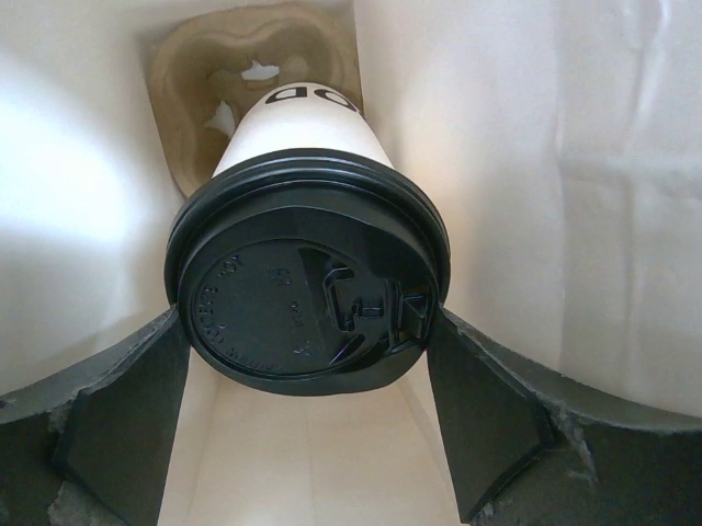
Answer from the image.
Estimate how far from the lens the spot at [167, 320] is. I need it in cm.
approximately 12.3cm
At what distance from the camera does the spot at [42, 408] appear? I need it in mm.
approximately 69mm
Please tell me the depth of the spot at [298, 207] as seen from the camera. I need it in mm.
approximately 115mm
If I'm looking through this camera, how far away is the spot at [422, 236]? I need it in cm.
approximately 13.2cm
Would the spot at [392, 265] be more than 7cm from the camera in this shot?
yes
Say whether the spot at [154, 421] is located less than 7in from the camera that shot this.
yes
